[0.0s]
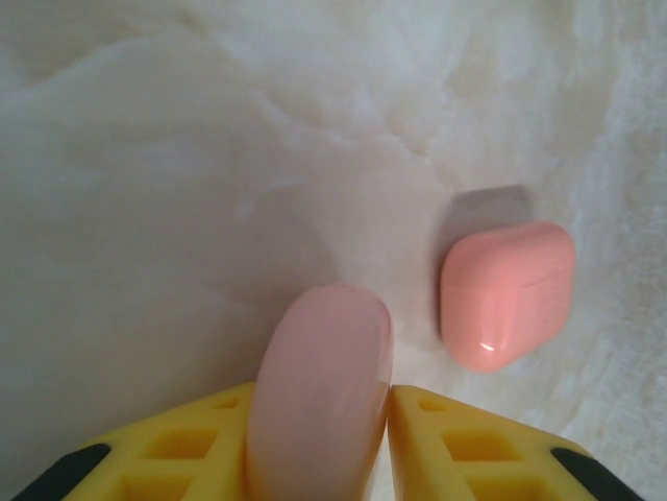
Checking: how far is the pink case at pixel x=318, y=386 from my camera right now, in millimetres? 61 mm
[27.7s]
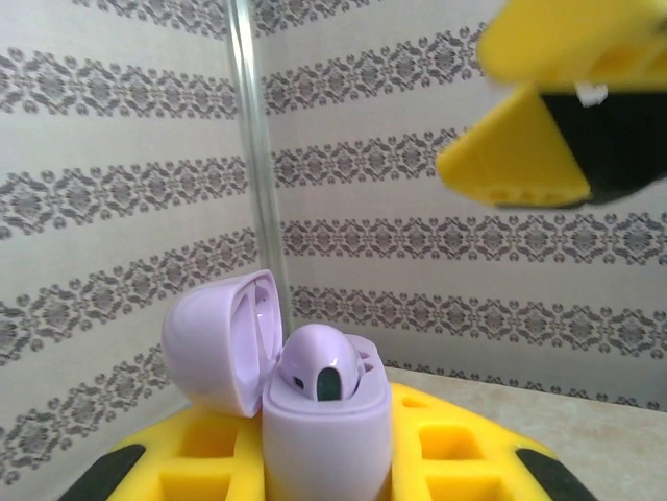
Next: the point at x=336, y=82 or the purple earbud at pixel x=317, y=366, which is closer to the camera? the purple earbud at pixel x=317, y=366
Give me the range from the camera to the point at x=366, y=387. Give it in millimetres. 66 mm
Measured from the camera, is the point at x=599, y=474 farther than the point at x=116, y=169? no
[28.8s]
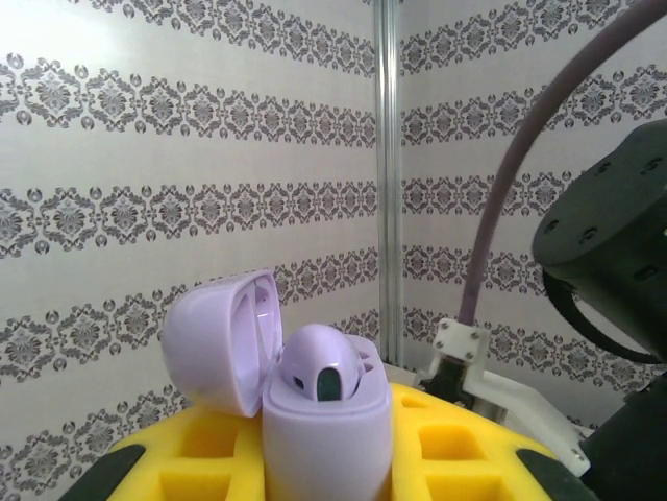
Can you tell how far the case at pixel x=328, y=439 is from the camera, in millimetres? 56 mm
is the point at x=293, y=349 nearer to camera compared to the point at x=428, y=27 yes
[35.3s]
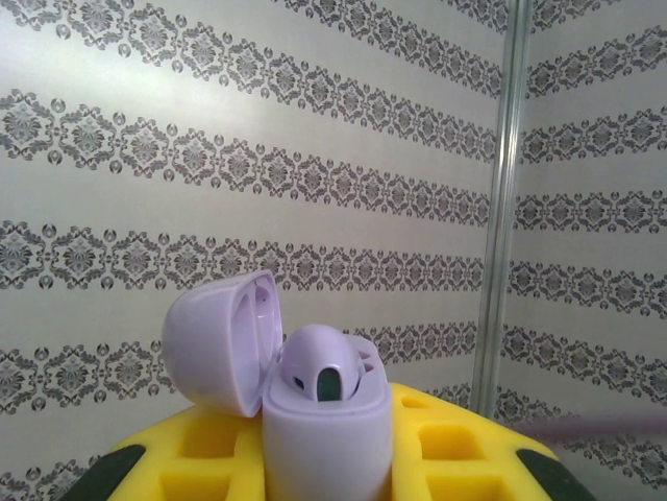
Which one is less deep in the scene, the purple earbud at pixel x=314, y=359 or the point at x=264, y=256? the purple earbud at pixel x=314, y=359
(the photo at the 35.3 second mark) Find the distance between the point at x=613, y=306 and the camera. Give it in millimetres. 695 mm
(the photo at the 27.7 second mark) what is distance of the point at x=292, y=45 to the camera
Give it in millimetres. 703 mm
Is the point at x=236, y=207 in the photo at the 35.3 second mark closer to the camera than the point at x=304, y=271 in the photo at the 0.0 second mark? no
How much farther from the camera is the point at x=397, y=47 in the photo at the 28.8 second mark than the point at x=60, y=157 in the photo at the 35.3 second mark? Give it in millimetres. 360 mm
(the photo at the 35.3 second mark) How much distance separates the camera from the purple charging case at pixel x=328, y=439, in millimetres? 57 mm
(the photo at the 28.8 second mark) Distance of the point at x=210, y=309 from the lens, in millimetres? 64 mm
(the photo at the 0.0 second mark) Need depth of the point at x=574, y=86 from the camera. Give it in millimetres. 168 mm
